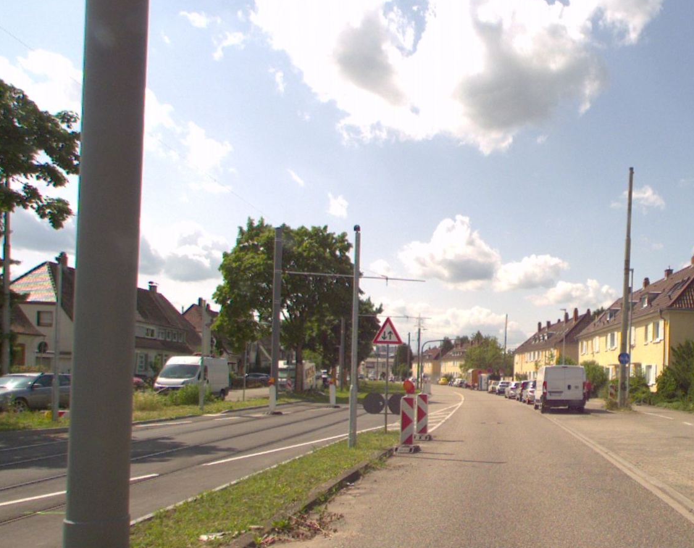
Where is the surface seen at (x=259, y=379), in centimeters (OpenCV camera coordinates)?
(-957, 1236, 7375)

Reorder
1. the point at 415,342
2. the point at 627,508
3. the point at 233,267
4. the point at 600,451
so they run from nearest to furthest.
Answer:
the point at 627,508 < the point at 600,451 < the point at 415,342 < the point at 233,267

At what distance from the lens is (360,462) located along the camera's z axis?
1027 centimetres

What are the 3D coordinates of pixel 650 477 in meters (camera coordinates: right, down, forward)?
(4.49, 2.96, 7.90)

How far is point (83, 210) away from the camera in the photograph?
207 inches

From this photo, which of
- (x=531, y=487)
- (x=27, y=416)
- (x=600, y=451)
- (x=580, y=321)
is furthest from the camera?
(x=580, y=321)

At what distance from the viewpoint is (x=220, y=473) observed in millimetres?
10494

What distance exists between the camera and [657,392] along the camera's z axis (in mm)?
31108

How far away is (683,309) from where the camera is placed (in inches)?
1337

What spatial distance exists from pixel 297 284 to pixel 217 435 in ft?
86.9

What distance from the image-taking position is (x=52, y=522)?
7.36 meters

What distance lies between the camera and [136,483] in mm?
9826

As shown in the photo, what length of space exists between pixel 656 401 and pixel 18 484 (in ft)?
97.9

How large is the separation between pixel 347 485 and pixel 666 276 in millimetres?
44597

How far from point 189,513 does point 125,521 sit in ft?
6.62

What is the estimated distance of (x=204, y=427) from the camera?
19.7 metres

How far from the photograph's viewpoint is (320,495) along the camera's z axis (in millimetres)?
7485

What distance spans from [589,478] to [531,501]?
6.43ft

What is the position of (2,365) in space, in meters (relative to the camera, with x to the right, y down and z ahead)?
(-15.21, 4.50, 32.30)

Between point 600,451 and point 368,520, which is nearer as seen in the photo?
point 368,520

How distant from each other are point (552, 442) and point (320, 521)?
9.17m

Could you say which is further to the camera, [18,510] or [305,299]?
[305,299]

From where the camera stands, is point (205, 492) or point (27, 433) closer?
point (205, 492)
